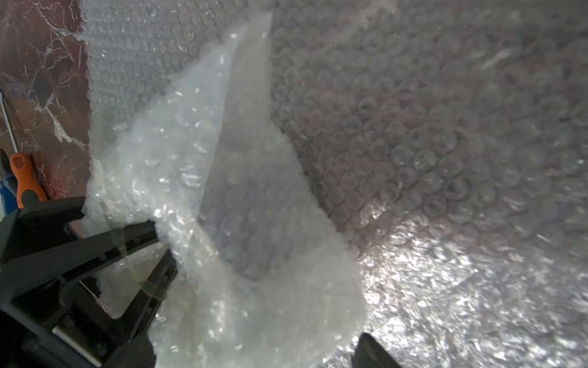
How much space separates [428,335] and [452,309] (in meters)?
0.019

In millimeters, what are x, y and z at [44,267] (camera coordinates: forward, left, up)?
(86, 93, -29)

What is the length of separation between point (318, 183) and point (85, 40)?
259 millimetres

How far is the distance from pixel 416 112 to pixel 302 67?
6.5cm

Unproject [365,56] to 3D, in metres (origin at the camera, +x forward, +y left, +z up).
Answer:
(0.149, -0.035, 0.061)

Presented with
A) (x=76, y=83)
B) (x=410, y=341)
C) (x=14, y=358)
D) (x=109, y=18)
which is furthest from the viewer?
(x=76, y=83)

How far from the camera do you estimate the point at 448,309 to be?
15.3 cm

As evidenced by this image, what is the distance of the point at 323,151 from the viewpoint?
0.165 m

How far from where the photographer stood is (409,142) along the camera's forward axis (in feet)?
0.485

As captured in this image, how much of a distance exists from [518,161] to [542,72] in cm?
3.3

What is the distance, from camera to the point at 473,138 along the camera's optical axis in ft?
0.452

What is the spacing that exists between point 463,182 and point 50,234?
21.5 centimetres

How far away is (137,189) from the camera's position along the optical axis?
0.293 ft

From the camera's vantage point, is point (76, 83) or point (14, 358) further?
point (76, 83)

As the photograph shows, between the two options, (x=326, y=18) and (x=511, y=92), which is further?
(x=326, y=18)

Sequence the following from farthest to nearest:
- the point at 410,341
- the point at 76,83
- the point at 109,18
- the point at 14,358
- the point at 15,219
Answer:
the point at 76,83 > the point at 109,18 > the point at 410,341 > the point at 15,219 > the point at 14,358

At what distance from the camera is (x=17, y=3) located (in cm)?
27.4

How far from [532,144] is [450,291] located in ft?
0.235

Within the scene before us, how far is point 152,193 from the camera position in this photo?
8.7 centimetres

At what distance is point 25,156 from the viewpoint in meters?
0.315

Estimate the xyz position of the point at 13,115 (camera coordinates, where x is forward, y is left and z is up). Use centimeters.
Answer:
(32.6, 39.6, 9.0)

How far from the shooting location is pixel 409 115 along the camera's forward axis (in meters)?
0.146
